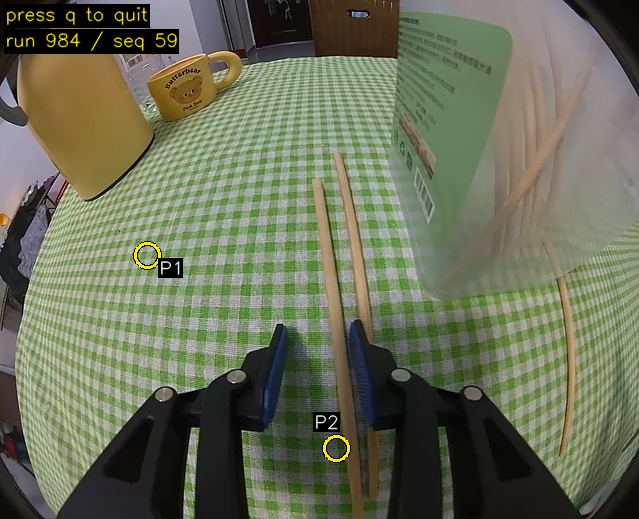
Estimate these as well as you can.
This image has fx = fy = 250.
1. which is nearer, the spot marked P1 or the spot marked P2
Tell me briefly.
The spot marked P2, I think.
